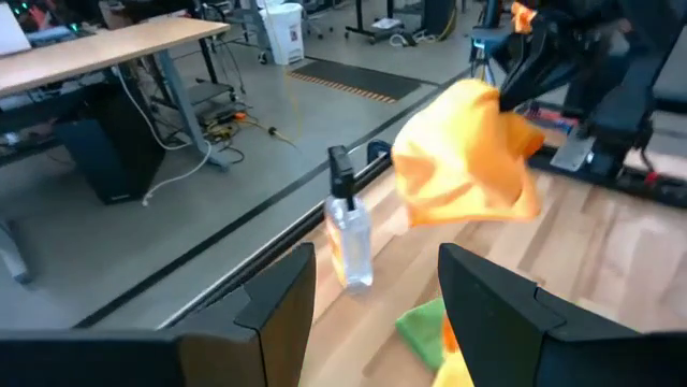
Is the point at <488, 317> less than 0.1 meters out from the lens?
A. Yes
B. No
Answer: A
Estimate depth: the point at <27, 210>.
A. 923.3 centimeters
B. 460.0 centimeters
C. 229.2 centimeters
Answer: C
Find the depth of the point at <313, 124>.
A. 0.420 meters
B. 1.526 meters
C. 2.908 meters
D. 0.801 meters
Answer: C
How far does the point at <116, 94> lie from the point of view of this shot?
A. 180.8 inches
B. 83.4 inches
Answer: B
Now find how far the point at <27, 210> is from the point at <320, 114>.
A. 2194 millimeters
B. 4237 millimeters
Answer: A
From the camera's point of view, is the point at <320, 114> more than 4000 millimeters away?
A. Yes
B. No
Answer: B
